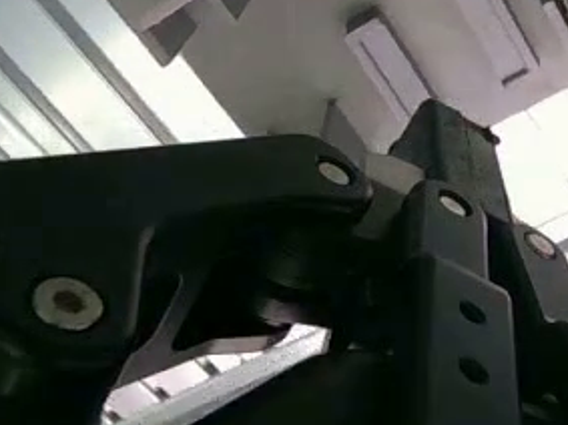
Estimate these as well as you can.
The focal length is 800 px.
distance from camera to the spot at [324, 267]? Give it in mm. Reply in plain English.
The spot at [324, 267] sits about 114 millimeters away.
depth from camera for the spot at [77, 233]
Give it in mm. Reply in plain English.
About 86 millimeters.
What's the range from the camera to the spot at [404, 363]? Give it in mm. Reply in plain English.
I'd estimate 84 millimeters.
Estimate the real-world distance between the spot at [494, 13] and the spot at [324, 267]. Give it in mm. Reply in plain English.
approx 236 millimeters
How far does the spot at [494, 13] lie from the point of view of this shot? Give it in mm. Reply in plain English.
The camera is 317 millimeters from the spot at [494, 13].
Work out how far the spot at [265, 117] is from the camera's viewpoint. Give it in mm. Reply in plain English.
Approximately 372 millimeters.
